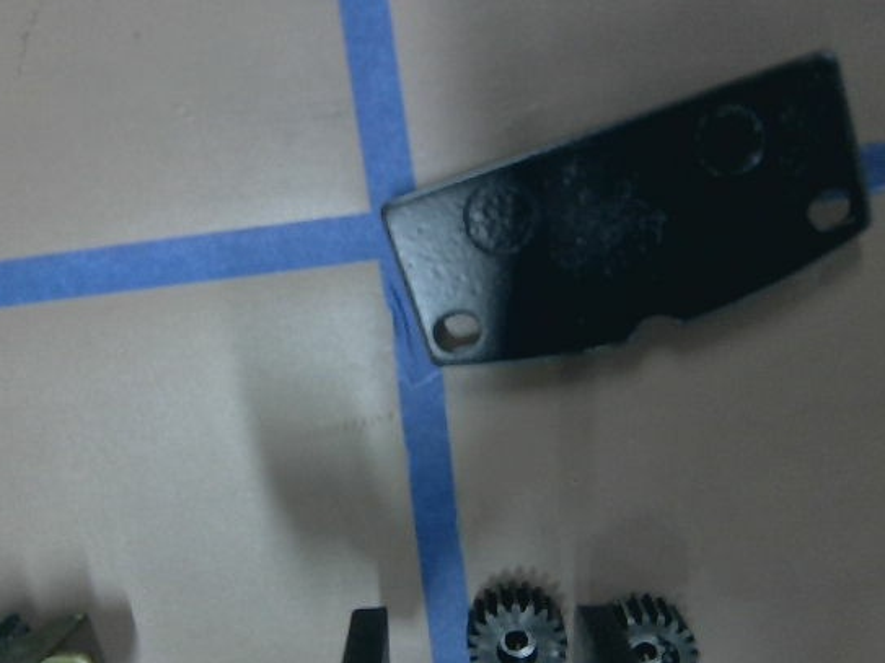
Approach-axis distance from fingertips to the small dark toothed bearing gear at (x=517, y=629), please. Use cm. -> 0.9 cm
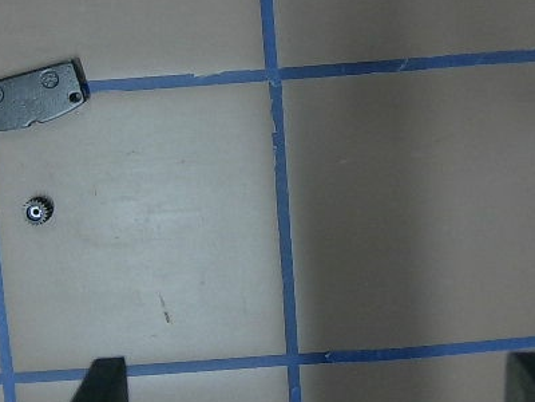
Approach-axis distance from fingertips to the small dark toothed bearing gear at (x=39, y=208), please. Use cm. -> 33.6 cm
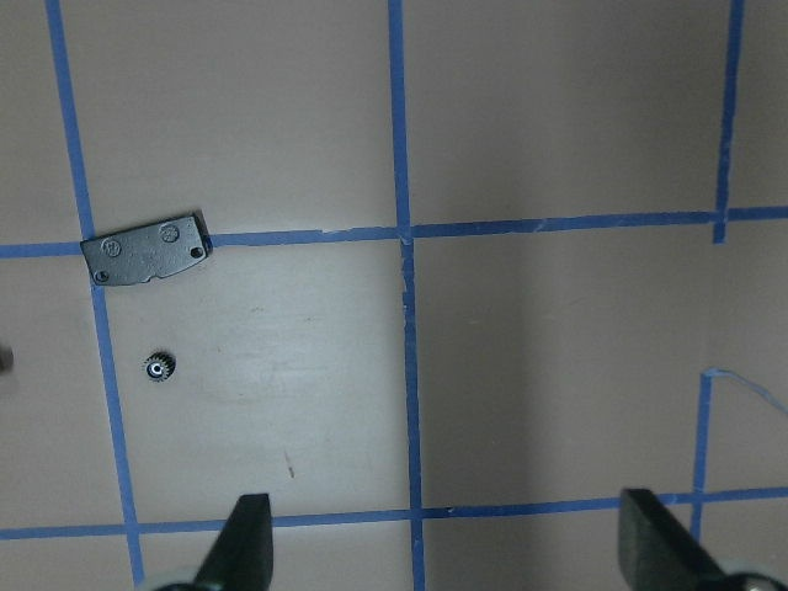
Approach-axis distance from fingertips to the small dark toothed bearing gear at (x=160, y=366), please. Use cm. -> 28.3 cm
